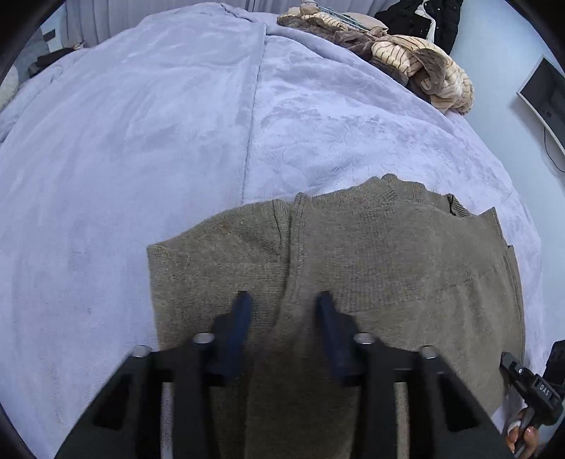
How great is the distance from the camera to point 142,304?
0.115 metres

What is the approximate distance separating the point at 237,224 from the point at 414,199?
0.158 meters

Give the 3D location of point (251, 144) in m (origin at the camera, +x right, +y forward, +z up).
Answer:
(-0.030, 0.186, 0.089)

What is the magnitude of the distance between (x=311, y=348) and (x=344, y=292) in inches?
1.46

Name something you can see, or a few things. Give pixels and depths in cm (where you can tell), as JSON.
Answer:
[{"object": "monitor", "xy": [544, 95]}, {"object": "olive-brown knit sweater", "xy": [353, 254], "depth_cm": 13.2}, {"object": "lavender fleece blanket", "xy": [141, 141], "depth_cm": 15.7}]

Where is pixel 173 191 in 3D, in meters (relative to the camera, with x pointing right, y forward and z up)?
(-0.085, 0.150, 0.038)

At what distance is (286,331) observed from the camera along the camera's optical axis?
0.366 ft

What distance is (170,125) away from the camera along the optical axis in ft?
0.565

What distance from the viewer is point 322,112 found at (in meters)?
0.217

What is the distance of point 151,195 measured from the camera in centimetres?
14.4

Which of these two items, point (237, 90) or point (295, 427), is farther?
point (237, 90)

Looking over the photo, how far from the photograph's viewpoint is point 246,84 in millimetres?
227

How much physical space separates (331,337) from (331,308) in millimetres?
21

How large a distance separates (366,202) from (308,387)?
13.3 centimetres

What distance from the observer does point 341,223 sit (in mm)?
142

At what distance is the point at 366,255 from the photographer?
132 mm

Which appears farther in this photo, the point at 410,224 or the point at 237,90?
the point at 237,90

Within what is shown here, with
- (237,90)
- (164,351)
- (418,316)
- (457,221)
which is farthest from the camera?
(237,90)
